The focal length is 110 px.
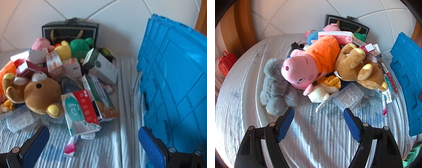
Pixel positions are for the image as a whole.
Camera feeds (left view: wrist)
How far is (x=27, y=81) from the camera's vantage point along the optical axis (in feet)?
0.745

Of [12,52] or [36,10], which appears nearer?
[36,10]

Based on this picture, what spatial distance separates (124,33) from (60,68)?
1.600 feet

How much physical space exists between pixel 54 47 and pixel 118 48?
0.401m

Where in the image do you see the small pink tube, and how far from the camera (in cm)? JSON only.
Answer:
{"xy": [70, 146], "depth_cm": 23.7}

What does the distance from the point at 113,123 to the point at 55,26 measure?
50.8cm

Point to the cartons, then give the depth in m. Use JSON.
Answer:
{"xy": [82, 110], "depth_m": 0.251}

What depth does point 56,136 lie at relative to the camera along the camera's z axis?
0.261 metres

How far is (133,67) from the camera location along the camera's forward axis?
581mm

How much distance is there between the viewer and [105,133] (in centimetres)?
28.9

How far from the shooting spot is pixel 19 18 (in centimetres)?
45.8

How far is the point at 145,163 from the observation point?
207 mm

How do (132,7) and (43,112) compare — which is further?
(132,7)

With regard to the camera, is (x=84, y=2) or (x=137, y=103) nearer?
(x=137, y=103)

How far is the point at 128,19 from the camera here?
53.9cm

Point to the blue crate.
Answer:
[189, 88]

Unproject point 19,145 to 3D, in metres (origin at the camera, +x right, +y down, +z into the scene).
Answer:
(-0.244, 0.175, 0.205)

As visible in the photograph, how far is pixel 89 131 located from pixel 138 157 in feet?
0.500

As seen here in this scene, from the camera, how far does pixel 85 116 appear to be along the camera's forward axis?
0.248 meters

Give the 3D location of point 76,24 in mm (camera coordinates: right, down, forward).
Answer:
(-125, -303, 468)
